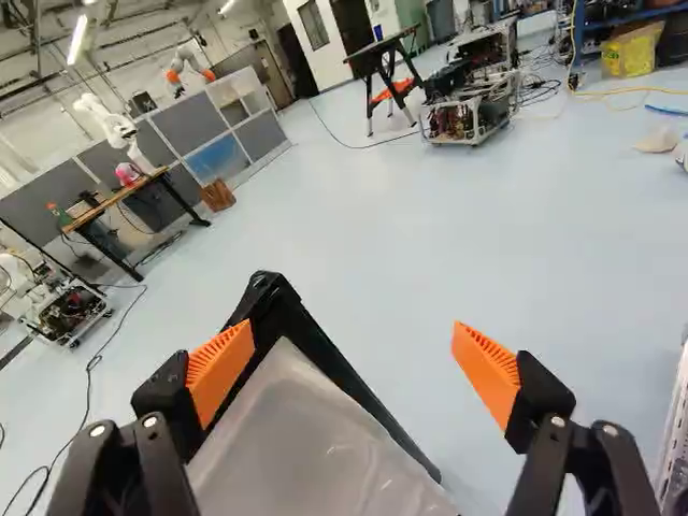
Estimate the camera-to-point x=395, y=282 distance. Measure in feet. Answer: The estimated depth of point x=395, y=282 from the camera is 4.2 ft.
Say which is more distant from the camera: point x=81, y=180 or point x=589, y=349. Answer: Comparing point x=589, y=349 and point x=81, y=180, the more distant object is point x=81, y=180.
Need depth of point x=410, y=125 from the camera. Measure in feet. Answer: Point x=410, y=125 sits 9.5 ft from the camera.
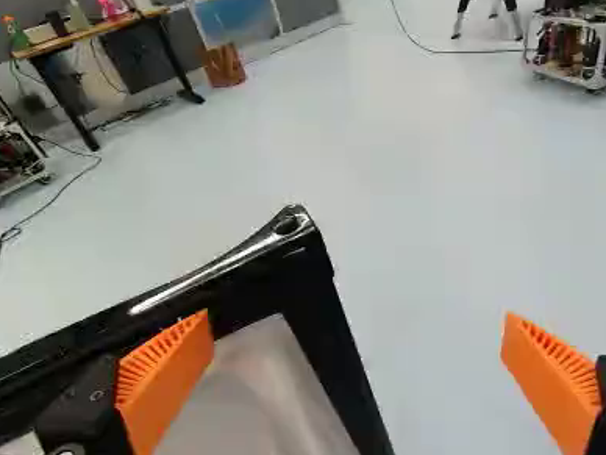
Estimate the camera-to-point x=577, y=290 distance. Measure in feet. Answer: The estimated depth of point x=577, y=290 from the camera is 3.1 ft.
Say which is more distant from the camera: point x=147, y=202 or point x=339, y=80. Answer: Comparing point x=339, y=80 and point x=147, y=202, the more distant object is point x=339, y=80.
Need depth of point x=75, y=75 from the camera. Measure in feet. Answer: Point x=75, y=75 sits 11.1 ft from the camera.
